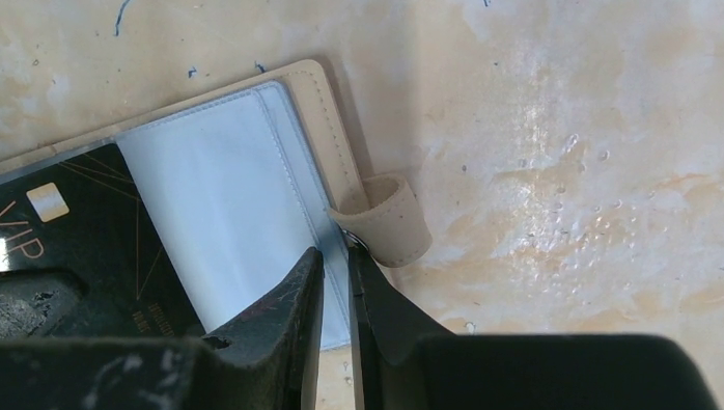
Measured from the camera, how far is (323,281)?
0.472 ft

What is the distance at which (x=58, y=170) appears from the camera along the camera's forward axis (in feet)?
0.479

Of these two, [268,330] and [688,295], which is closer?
[268,330]

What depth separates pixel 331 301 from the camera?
0.524ft

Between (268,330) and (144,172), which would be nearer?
(268,330)

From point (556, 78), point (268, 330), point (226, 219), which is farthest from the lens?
point (226, 219)

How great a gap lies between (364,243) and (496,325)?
0.187 ft

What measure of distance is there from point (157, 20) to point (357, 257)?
0.097m

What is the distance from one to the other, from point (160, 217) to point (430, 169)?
9.3cm

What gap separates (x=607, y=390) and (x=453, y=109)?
0.367 feet

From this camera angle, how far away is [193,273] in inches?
6.24

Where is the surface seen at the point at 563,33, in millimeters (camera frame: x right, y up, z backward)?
(56, 48, -124)

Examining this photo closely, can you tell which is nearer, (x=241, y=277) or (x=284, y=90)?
(x=284, y=90)

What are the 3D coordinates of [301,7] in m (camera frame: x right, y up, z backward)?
(-0.018, 0.058, -0.130)

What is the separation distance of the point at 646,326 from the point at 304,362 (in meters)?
0.126

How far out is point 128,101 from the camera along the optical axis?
147mm

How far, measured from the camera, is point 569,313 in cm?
15.4

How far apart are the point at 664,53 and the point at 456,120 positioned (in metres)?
0.058

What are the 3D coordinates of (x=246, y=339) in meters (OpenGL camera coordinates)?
(-0.019, -0.023, -0.075)

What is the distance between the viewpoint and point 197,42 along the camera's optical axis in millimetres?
138

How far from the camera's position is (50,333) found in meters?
0.143

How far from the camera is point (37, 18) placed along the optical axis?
141 millimetres

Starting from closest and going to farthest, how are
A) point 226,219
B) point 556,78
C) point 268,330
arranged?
point 268,330, point 556,78, point 226,219
